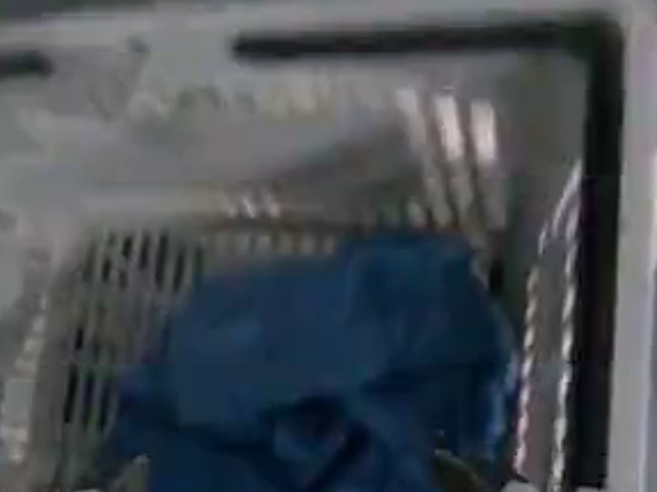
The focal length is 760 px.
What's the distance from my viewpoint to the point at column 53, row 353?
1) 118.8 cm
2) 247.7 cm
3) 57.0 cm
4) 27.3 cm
3) 57.0 cm
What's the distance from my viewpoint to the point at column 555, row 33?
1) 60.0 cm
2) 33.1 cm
2) 33.1 cm
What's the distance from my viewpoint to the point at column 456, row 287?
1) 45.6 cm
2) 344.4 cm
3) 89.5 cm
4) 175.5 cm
1) 45.6 cm
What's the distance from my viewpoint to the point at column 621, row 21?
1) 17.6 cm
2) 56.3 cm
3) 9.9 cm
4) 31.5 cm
4) 31.5 cm
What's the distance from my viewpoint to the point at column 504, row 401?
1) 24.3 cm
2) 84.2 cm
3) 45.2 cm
3) 45.2 cm
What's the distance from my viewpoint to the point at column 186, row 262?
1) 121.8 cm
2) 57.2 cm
2) 57.2 cm
